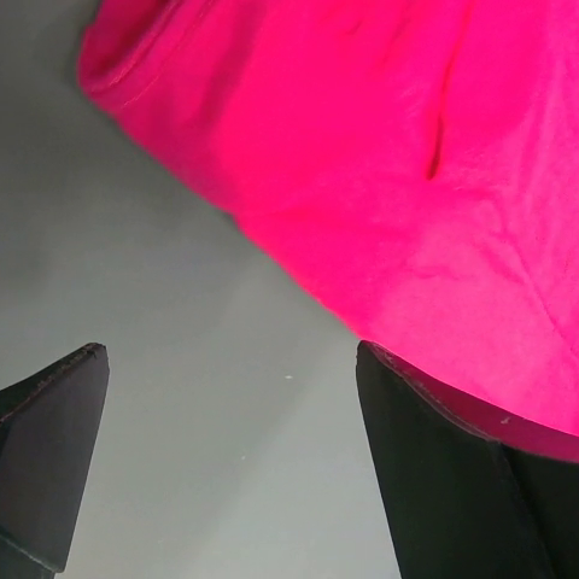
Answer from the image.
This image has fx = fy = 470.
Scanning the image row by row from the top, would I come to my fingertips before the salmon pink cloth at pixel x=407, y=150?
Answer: No.
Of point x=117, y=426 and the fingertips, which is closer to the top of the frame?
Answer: The fingertips.
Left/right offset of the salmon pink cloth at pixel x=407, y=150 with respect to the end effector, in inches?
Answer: 3.4 inches to the right.
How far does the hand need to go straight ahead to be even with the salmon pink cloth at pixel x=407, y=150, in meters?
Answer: 0.119 meters.
